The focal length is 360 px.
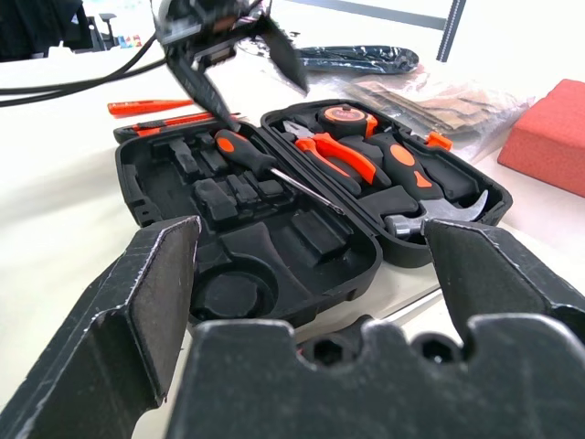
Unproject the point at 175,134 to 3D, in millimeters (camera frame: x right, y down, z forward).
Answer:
(-109, -80, 344)

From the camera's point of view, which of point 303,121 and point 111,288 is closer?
point 111,288

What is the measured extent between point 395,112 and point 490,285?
0.448m

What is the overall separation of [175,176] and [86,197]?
91 mm

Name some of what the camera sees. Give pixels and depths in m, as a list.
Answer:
- screwdriver (274, 169): 0.308 m

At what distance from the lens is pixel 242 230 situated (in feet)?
0.837

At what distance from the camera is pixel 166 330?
71 mm

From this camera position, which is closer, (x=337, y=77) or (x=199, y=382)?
(x=199, y=382)

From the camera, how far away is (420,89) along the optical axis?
21.25 inches

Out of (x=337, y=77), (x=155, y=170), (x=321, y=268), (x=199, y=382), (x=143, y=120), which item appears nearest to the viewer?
(x=199, y=382)

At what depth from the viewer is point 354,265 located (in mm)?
261

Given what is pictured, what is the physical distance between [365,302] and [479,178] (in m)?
0.165

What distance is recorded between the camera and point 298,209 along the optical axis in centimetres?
29.8

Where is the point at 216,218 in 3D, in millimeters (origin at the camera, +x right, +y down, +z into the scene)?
(-55, 0, 272)

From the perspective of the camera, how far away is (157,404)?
0.068m

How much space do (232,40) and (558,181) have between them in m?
0.365

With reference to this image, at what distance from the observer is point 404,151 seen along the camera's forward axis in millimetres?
348

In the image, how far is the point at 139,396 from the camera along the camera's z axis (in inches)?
2.56
